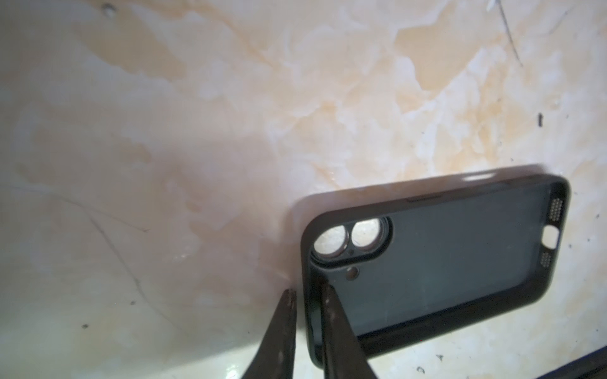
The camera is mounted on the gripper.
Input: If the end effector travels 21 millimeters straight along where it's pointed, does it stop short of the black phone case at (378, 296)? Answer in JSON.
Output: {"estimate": false}
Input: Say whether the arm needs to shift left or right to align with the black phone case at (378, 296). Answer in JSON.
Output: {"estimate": "right"}
